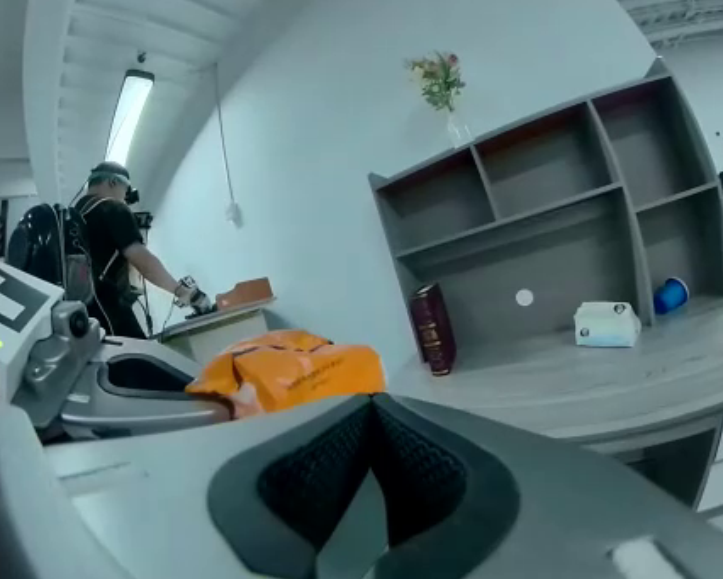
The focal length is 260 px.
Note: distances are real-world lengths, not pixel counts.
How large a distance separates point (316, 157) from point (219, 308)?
0.750 m

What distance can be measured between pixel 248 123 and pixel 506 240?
4.857 ft

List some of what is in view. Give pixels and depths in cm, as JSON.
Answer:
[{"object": "pack", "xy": [284, 364], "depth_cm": 15.1}]

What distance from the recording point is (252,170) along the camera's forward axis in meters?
1.296

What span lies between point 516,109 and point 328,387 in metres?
0.845

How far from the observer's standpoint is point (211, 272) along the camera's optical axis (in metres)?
1.767

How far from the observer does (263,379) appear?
0.452 ft

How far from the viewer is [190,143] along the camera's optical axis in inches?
68.65

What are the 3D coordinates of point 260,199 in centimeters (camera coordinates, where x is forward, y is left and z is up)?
(128.6, 54.7, 47.8)

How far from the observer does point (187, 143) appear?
70.17 inches

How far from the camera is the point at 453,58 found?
0.496 metres

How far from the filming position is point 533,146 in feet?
1.854

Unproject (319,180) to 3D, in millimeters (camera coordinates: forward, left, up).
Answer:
(1030, 181, 461)

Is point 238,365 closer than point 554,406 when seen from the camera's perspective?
Yes

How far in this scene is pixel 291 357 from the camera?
15.8 cm

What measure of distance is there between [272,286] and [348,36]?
125.3cm

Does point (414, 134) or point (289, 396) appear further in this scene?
point (414, 134)

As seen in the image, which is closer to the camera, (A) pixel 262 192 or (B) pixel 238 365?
(B) pixel 238 365
